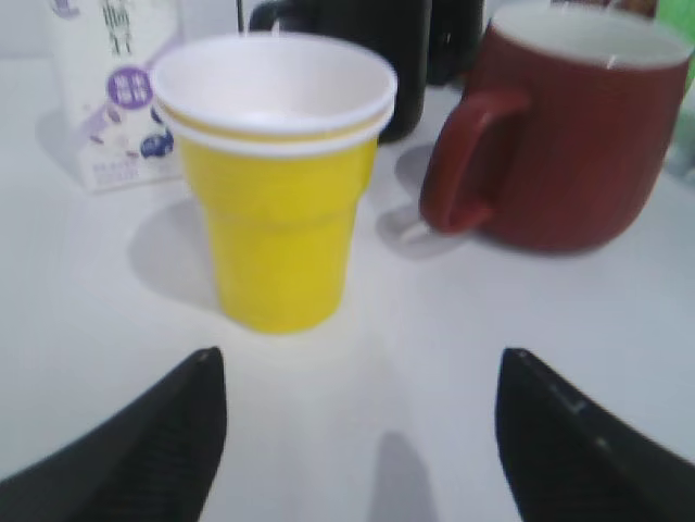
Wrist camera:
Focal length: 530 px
Input: Estimate the distance between the camera and the surface at column 142, row 97. (Unit: centimetres) Leave out the unit.
Output: 23.6
Input: How far back from the lens is the surface at column 520, row 374? (Unit: centimetres) Leave out the unit.
Output: 10.2
Input: How far is the surface at column 95, row 244 from me, looking through this camera? (Unit: centimetres) Leave out the unit.
Output: 22.2
Input: Range to the surface at column 338, row 293? (Unit: centimetres) Leave out the unit.
Output: 19.7
Input: Where along the depth axis is the surface at column 57, row 194, counting from the camera? (Unit: centimetres) Leave out the unit.
Output: 25.0
Input: Find the depth of the surface at column 426, row 103. (Unit: centimetres) Leave out the unit.
Output: 36.4
Input: Tell me the distance from the viewpoint to the surface at column 651, row 70. (Unit: centimetres) Leave out the unit.
Output: 18.6
